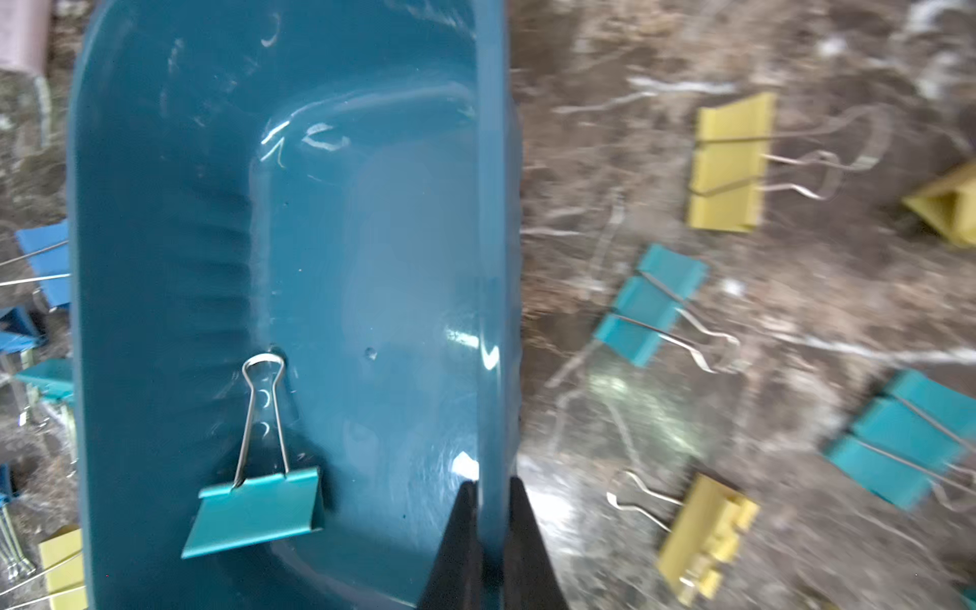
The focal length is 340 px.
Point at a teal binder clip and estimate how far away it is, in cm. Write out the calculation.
Pixel: (652, 299)
Opposite edges: (623, 286), (738, 358)
Apparent span = √((738 − 623)² + (358 − 286)²) = 136 px
Real span ≈ 6.6 cm
Distance from the camera = focal length × real span / apparent span = 340 × 6.6 / 136 = 16.5 cm
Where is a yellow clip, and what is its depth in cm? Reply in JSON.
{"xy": [717, 515], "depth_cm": 15.5}
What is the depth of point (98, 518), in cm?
12.0
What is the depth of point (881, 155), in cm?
15.3
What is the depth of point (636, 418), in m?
0.18
